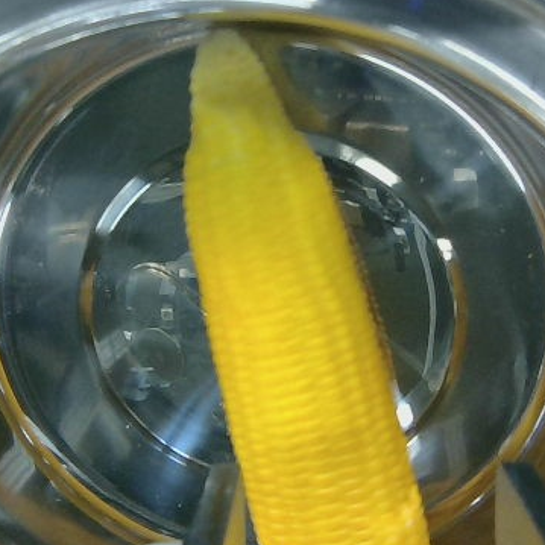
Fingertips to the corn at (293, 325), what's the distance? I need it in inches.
1.9
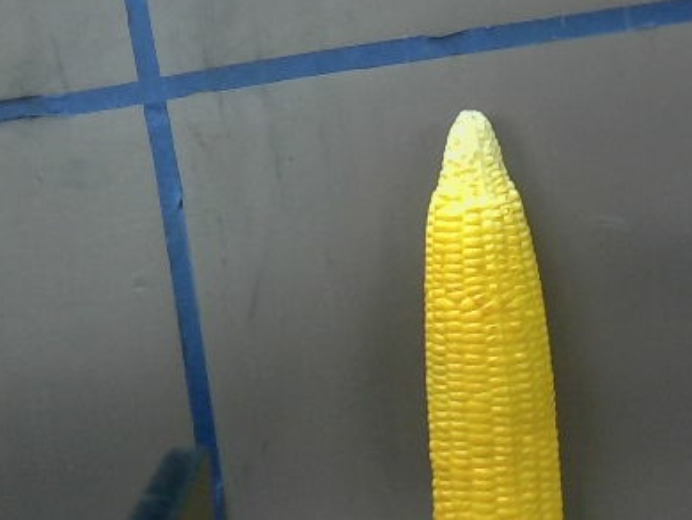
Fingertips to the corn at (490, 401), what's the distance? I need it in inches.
5.8
